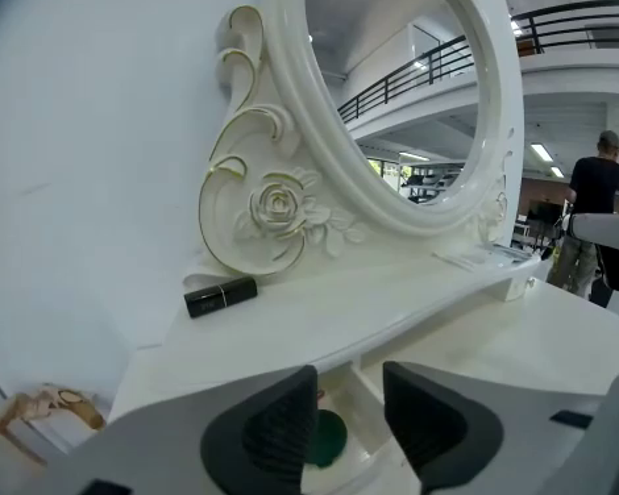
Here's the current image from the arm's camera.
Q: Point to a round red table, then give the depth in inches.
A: I can't tell, because I don't see any round red table.
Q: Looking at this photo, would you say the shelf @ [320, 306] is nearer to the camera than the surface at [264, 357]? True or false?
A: false
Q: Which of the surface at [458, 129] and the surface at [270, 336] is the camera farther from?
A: the surface at [458, 129]
